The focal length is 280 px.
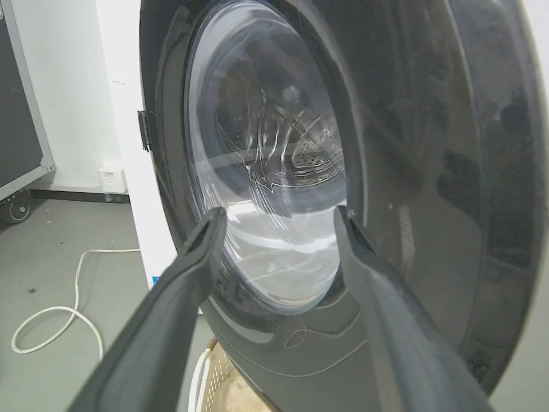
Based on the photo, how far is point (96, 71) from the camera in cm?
94.4

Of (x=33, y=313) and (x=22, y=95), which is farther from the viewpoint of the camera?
(x=22, y=95)

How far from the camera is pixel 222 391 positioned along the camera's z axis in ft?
1.505

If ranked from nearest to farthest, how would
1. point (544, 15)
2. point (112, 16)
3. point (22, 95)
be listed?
point (112, 16) < point (544, 15) < point (22, 95)

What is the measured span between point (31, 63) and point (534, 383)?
1.695m

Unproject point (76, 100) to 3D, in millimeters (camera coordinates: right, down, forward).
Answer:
(-706, -376, 993)

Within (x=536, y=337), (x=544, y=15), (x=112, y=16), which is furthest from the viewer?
(x=544, y=15)

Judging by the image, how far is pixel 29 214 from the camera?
108.7 centimetres

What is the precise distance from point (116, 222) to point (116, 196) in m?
0.162

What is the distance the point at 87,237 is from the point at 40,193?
1.383ft

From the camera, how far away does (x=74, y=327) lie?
671mm

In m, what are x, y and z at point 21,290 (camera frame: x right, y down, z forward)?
(-0.687, 0.231, 0.763)

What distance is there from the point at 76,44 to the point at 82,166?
0.443m

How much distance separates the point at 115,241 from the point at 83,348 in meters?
0.401

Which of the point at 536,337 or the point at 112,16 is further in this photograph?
the point at 536,337

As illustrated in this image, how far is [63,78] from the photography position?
3.136 feet

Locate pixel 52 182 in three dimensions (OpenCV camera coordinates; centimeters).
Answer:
(-91.0, -9.7, 115.5)

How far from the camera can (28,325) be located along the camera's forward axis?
0.669 metres

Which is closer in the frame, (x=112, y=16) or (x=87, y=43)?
(x=112, y=16)

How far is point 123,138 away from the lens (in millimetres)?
472

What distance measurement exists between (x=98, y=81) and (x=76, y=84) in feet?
0.272

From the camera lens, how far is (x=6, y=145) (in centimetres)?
90.2

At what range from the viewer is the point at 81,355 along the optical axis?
1.996 feet
